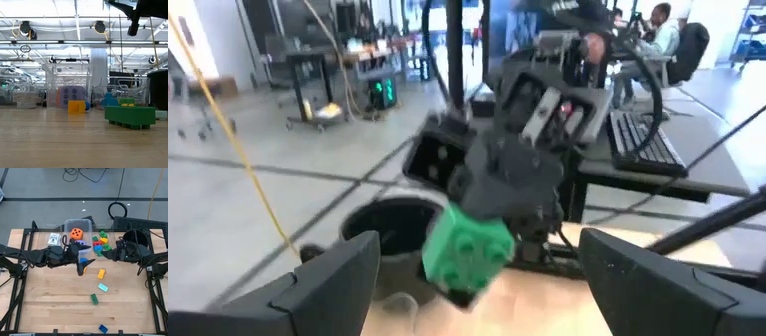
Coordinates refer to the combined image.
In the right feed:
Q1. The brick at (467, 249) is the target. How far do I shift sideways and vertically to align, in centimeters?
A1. 0.2 cm left / 2.3 cm down

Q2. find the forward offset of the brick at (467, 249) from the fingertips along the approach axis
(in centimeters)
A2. 3.1 cm

